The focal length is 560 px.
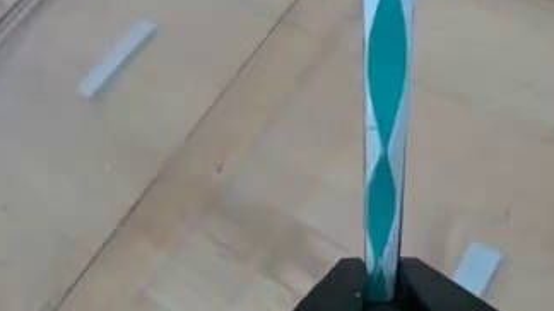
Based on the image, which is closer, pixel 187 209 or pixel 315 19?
pixel 187 209

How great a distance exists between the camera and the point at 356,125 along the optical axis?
182 mm

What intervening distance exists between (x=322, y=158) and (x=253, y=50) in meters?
0.056

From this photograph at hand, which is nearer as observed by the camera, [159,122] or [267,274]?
[267,274]

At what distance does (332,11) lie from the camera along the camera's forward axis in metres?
0.210

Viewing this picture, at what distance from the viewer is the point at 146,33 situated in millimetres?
234

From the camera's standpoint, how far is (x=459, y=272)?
0.145m

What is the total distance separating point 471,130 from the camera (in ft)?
0.549

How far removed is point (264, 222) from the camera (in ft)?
0.579

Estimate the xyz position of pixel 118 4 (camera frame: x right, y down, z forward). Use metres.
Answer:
(-0.067, -0.065, 0.247)

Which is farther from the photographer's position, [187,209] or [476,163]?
[187,209]

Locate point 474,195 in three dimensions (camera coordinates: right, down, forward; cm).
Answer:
(5.7, 1.2, 15.5)

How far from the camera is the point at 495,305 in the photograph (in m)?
0.137

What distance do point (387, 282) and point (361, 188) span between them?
7.8cm

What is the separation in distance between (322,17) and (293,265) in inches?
3.79

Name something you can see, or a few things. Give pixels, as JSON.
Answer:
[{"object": "striped utensil handle", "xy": [388, 79]}]

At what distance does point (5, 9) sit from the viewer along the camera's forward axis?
0.269 meters

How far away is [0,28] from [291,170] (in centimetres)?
16.5
